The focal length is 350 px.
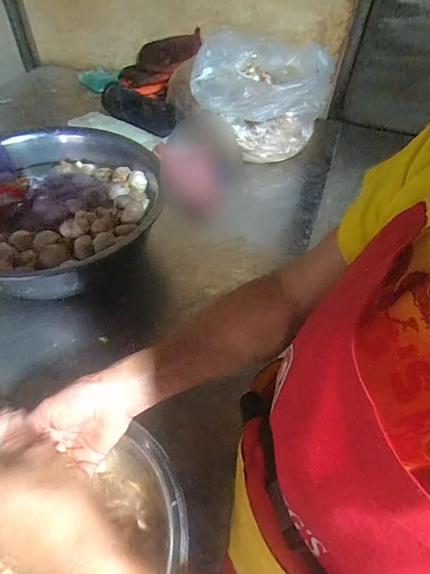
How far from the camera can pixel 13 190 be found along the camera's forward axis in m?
0.704

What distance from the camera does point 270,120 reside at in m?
0.936

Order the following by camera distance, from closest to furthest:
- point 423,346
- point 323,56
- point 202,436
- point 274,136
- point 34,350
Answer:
point 423,346 < point 202,436 < point 34,350 < point 323,56 < point 274,136

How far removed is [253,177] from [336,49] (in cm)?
52.4

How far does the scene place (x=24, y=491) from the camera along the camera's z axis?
0.792ft

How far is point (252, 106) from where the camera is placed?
857mm

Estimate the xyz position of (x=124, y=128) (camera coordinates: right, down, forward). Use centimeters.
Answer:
(-29.1, -51.0, 113.1)

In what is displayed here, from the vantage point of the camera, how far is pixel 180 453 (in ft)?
1.672

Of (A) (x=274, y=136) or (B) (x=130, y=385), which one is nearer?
(B) (x=130, y=385)

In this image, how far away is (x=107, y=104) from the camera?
3.733ft

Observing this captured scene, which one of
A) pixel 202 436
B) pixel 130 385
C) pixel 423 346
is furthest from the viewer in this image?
pixel 202 436

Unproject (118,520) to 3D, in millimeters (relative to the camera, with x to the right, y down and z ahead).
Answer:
(-119, 290, 436)

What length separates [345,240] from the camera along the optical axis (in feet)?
1.059

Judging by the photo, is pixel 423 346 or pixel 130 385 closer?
pixel 423 346

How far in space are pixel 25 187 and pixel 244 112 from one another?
0.543 m

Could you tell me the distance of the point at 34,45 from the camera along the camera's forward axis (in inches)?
54.03

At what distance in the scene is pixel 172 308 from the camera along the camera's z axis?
707mm

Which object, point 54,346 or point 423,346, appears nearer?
point 423,346

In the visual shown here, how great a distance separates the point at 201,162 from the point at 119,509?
0.907 meters

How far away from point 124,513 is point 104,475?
0.172ft

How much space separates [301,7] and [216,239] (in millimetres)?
865

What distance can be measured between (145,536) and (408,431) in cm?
36.0

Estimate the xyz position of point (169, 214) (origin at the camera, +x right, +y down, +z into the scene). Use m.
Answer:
(-0.116, -0.183, 0.889)
